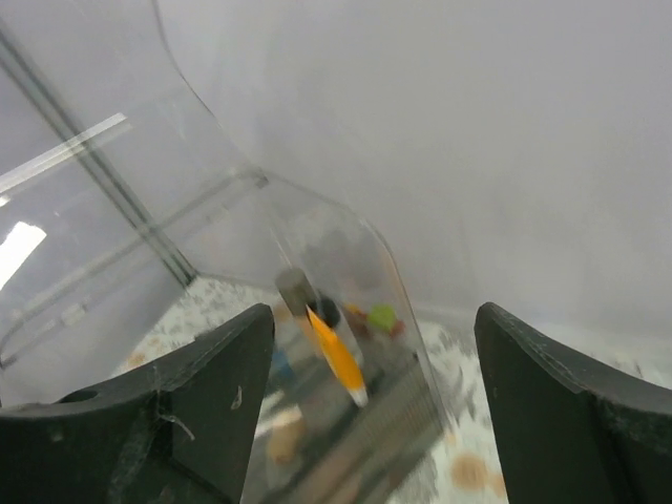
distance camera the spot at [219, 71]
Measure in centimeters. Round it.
52
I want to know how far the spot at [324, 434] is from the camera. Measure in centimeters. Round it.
49
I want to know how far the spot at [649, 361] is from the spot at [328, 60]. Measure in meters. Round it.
0.48
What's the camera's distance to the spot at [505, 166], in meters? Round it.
0.43
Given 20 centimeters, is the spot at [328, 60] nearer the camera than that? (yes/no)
no
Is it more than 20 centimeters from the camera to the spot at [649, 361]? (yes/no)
yes
